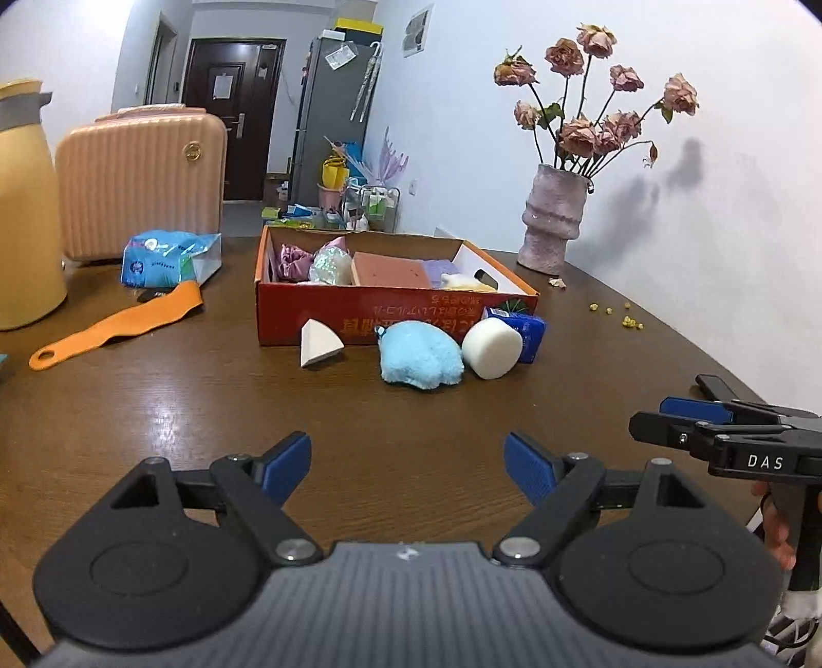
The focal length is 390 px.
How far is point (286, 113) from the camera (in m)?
3.87
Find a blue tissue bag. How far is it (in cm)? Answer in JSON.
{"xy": [165, 257], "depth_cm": 42.9}
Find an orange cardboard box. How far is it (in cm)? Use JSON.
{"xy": [396, 314], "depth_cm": 40.5}
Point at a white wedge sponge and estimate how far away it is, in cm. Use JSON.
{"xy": [317, 343], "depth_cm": 36.0}
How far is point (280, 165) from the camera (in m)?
4.18
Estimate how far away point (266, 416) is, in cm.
29.3
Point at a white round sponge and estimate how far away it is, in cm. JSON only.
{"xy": [492, 347], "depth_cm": 37.9}
